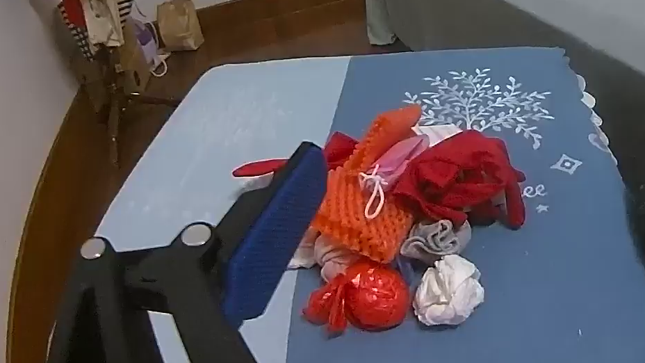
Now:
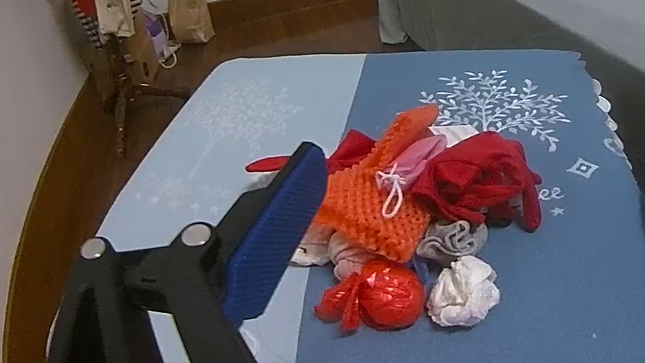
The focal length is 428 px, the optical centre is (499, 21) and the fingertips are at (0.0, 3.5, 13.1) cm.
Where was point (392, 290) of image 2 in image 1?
[377, 290]
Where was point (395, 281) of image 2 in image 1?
[380, 281]
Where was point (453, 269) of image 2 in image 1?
[437, 268]
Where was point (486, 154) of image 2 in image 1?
[468, 152]
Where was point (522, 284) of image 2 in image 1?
[507, 282]
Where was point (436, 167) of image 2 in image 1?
[418, 167]
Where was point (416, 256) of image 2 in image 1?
[400, 256]
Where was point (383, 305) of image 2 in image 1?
[368, 306]
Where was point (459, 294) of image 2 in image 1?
[442, 293]
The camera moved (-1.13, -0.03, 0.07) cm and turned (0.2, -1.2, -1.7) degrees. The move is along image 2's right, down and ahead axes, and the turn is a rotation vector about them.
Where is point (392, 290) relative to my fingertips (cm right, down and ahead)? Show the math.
Match in image 1: (377, 290)
Lens distortion: too large to triangulate
Depth: about 24.9 cm
Right of the camera: about -7.5 cm
Down from the camera: about 18.8 cm
Offset = (right, down, depth) - fingertips = (-7.5, 18.8, 24.9) - (0.0, 3.5, 13.1) = (-7.5, 15.3, 11.8) cm
Would the fingertips close on that exact spot? no
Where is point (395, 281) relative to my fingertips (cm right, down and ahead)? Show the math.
Match in image 1: (380, 281)
Lens distortion: too large to triangulate
Depth: about 25.7 cm
Right of the camera: about -7.4 cm
Down from the camera: about 18.5 cm
Offset = (right, down, depth) - fingertips = (-7.4, 18.5, 25.7) - (0.0, 3.5, 13.1) = (-7.4, 15.0, 12.6) cm
Would the fingertips close on that exact spot? no
